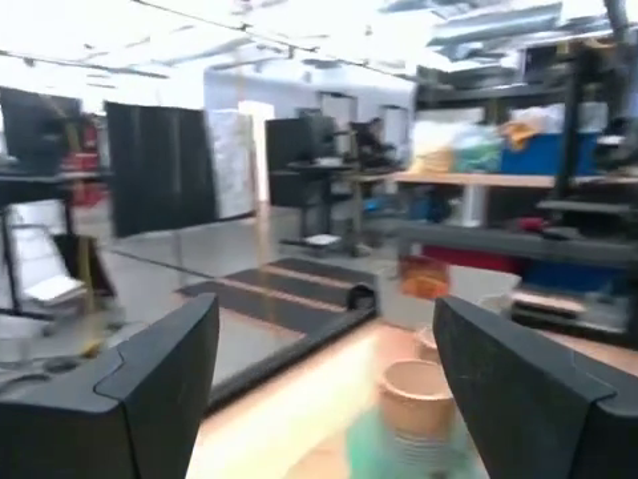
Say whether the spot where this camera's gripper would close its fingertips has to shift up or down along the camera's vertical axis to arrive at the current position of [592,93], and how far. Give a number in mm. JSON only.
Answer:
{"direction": "up", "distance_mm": 390}

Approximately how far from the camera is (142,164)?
15.568 feet

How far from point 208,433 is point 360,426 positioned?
17.2 centimetres

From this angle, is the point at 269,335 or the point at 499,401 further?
the point at 269,335

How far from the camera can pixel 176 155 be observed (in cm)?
500.2

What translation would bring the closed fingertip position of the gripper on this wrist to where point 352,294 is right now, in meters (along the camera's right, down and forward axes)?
(0.057, 0.080, 0.677)

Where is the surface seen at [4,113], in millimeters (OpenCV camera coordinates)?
(-1702, -681, 2213)

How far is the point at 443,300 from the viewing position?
106 mm

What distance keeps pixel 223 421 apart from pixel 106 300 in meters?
2.908

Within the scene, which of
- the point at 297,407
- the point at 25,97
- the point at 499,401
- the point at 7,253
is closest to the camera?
the point at 499,401

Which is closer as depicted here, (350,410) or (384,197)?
(350,410)

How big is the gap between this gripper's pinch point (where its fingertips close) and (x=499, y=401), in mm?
43

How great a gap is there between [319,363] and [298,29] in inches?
199.49

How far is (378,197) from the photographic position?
4.758 m

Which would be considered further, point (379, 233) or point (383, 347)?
point (379, 233)

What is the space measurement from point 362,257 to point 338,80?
86.56 inches

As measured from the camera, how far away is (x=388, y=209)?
15.727ft

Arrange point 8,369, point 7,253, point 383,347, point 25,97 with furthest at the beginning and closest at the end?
point 7,253 → point 25,97 → point 8,369 → point 383,347

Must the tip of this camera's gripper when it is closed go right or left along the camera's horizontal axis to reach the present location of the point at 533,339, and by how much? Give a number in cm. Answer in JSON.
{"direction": "right", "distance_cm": 3.6}

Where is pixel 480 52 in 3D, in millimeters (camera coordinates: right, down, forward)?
(1777, -2065, 4874)

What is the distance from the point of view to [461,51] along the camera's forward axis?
494.0 centimetres

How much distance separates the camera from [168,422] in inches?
2.63

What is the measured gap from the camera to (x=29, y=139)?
7.712ft

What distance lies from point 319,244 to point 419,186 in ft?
6.846

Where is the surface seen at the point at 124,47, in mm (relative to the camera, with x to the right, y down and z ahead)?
(-2067, -2038, 4436)

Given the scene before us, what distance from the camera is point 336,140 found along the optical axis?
4.549 meters

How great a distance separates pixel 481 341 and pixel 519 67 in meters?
5.402
